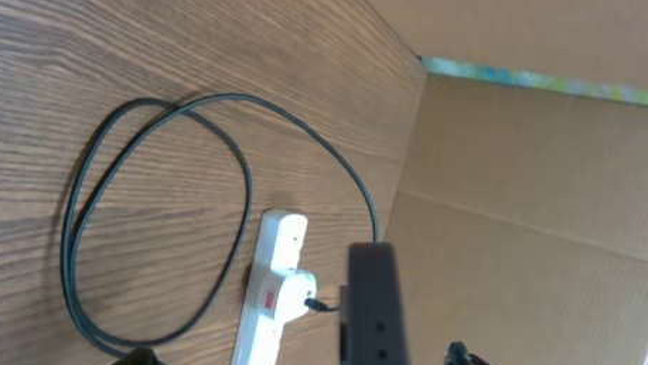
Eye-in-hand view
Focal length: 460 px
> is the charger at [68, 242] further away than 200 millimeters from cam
yes
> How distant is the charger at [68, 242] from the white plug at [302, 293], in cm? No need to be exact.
Just about 25 centimeters.
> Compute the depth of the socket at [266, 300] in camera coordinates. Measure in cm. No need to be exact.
45 centimeters.
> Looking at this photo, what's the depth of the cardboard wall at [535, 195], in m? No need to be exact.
About 0.73 meters from the camera.
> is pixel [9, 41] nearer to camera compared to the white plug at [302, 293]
yes
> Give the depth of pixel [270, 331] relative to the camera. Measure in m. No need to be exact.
About 0.49 meters.
